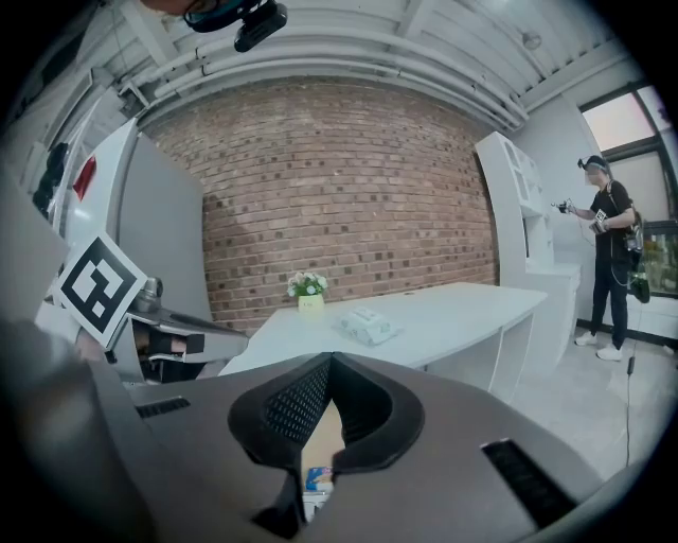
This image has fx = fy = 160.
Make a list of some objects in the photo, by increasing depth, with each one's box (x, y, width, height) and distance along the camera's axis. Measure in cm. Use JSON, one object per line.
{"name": "white wipes package", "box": [336, 306, 67, 40], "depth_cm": 38.0}
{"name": "flower pot", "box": [299, 294, 25, 19], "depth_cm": 71.5}

